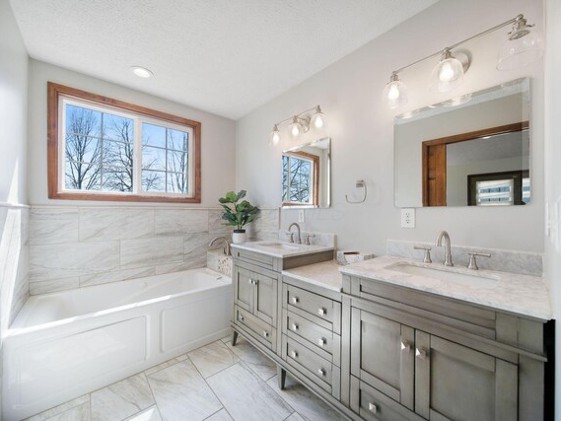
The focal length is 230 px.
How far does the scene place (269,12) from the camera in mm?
1510

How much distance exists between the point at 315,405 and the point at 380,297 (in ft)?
3.19

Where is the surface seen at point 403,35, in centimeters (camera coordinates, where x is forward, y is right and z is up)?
(156, 84, 120)

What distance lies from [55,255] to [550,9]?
11.3 ft

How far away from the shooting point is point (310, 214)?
7.28 ft

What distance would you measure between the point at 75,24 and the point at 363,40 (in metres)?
2.07

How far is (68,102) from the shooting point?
2.24m

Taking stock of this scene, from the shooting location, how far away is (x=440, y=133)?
140 centimetres

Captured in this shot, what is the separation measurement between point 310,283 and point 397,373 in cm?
59

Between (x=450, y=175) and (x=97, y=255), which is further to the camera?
(x=97, y=255)

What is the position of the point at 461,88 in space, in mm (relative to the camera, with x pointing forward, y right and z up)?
(1308, 1039, 699)

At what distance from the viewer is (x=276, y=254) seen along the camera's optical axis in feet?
5.42

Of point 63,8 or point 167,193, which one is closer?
point 63,8

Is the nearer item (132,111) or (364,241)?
(364,241)

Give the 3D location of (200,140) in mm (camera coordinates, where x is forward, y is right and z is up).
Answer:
(3009, -1035, 911)

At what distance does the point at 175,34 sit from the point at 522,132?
2233 millimetres

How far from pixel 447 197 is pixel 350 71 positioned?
4.10ft

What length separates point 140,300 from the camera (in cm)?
247

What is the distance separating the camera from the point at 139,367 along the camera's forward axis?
182cm

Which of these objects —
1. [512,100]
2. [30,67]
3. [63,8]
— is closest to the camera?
[512,100]

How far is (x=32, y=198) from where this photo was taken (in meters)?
2.05

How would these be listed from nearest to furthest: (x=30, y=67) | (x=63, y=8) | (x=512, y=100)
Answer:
(x=512, y=100)
(x=63, y=8)
(x=30, y=67)

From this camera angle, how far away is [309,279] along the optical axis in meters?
1.42
